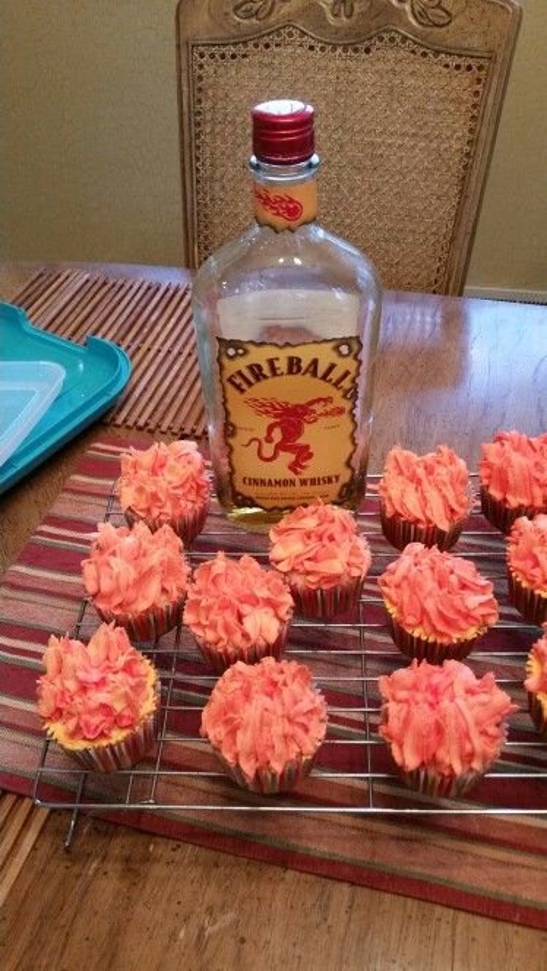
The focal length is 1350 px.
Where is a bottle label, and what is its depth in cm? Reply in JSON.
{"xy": [290, 420], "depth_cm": 75.2}
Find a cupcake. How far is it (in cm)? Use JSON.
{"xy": [100, 699], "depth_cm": 64.6}
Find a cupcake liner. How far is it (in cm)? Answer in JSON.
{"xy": [269, 775], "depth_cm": 63.0}
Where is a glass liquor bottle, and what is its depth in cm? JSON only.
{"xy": [287, 341], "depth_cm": 74.5}
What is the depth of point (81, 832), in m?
0.64
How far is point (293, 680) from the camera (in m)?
0.66
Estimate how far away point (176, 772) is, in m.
0.65
